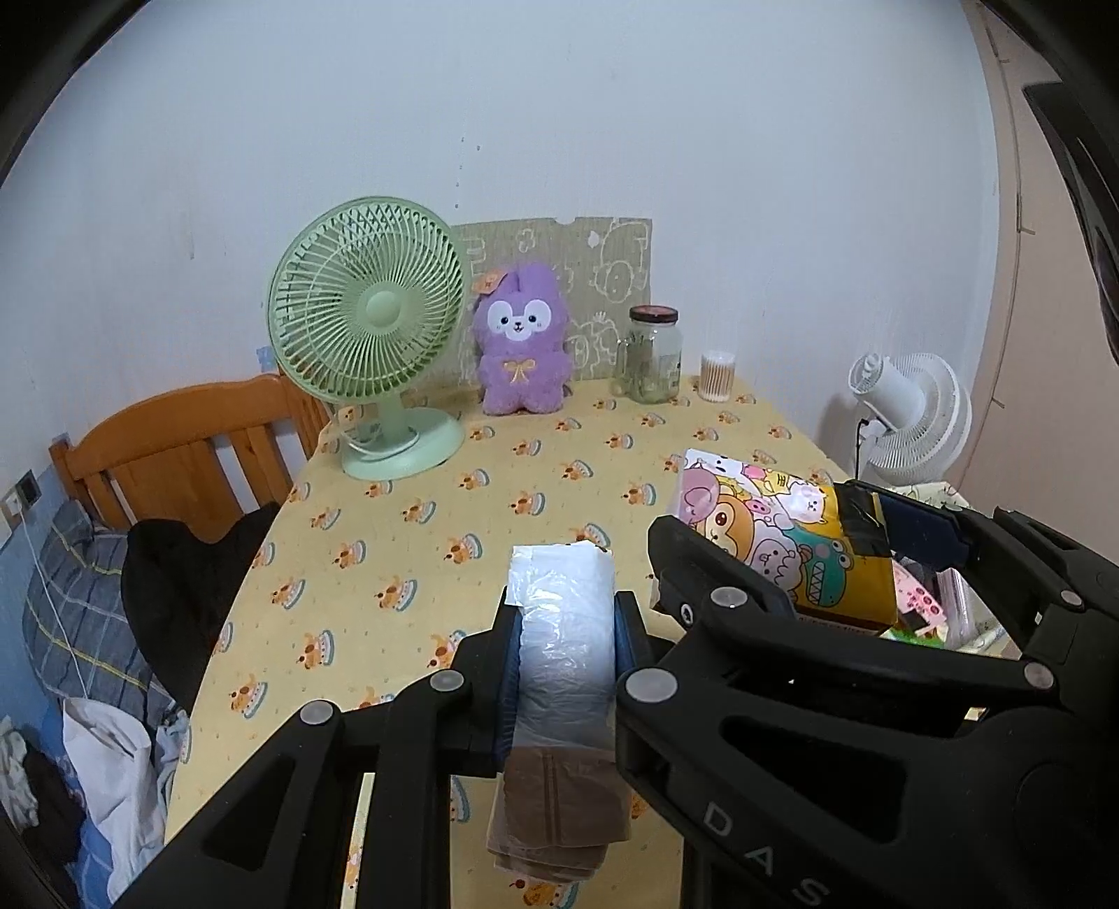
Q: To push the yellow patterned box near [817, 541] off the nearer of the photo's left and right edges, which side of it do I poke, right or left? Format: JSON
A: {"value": "left"}
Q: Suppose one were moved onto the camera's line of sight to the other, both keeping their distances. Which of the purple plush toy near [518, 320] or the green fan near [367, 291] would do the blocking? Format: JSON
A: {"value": "the green fan"}
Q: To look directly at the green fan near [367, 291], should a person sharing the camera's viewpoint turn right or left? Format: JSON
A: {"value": "left"}
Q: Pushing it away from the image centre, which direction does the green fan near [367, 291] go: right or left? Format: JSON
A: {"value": "left"}
